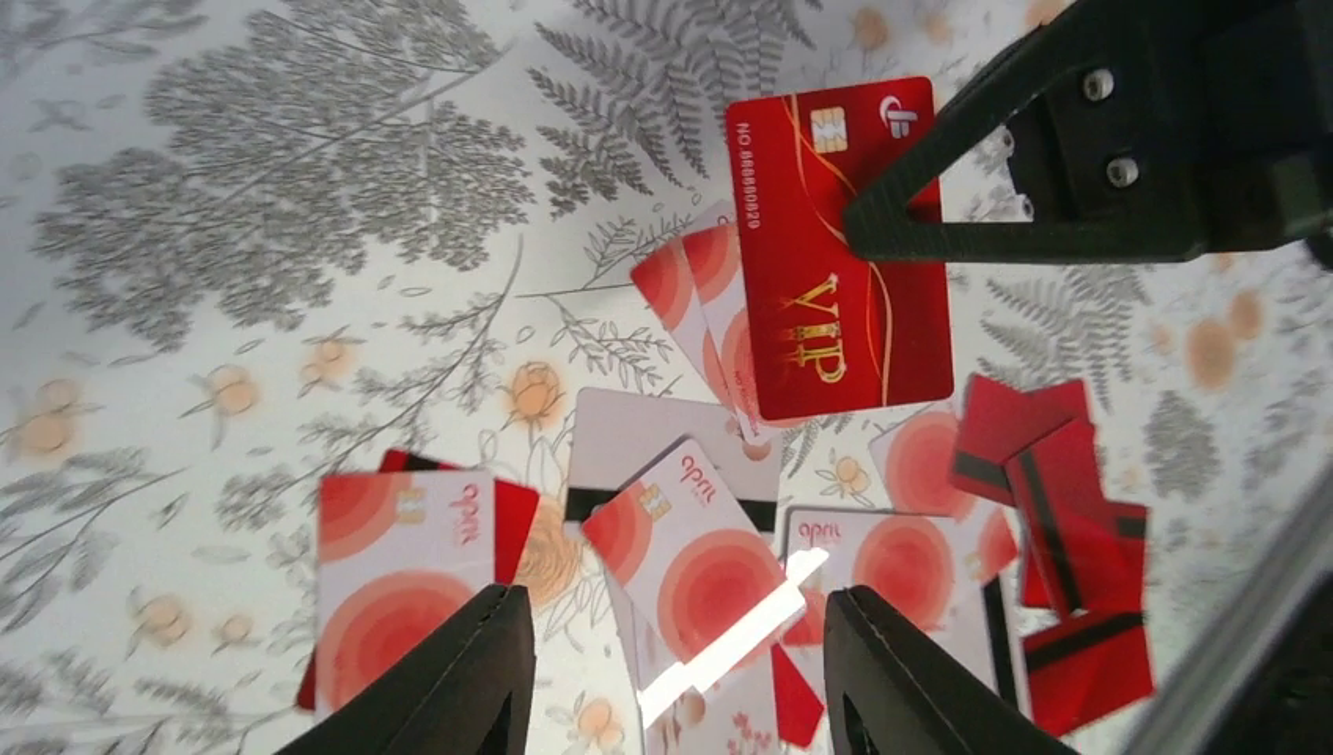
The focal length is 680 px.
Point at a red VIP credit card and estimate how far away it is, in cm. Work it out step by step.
Position in the image: (849, 315)
Edges: (827, 91), (863, 408)
Span in the image = sqrt((863 - 827)**2 + (408 - 91)**2) = 319 px
Physical span ~ 8.4 cm
Distance = focal length * physical span / span in the image = 680 * 8.4 / 319 = 17.9 cm
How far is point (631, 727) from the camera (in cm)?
24.7
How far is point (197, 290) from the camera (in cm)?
20.5
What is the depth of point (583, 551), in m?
0.245
